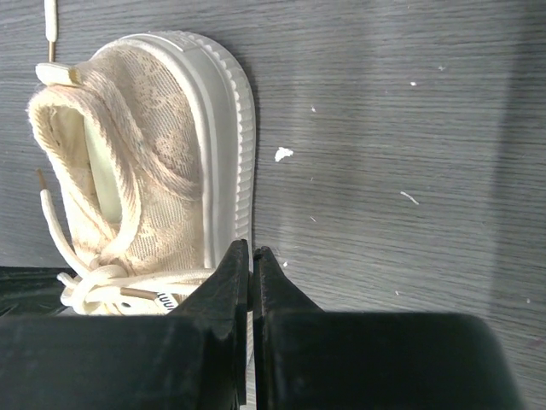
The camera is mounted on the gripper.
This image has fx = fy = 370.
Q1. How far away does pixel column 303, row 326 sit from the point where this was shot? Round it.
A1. 3 cm

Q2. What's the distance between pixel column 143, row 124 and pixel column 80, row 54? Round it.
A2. 12 cm

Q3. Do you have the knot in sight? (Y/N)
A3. Y

